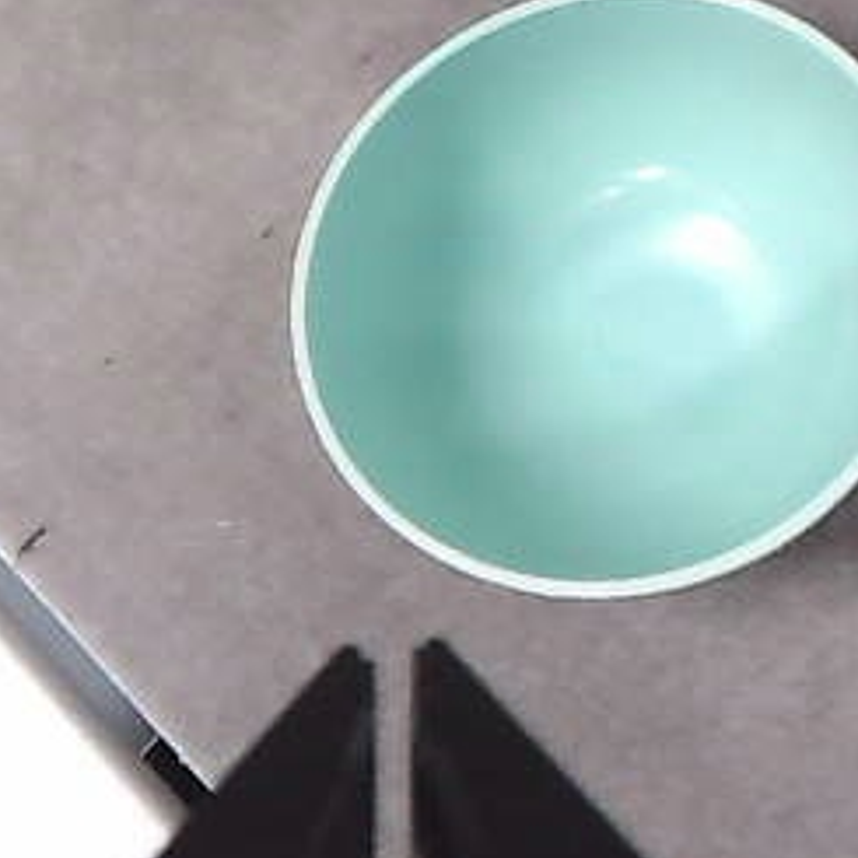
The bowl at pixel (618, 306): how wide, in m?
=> That'd be about 0.125 m.
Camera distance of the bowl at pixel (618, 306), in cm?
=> Somewhere near 34.5 cm.
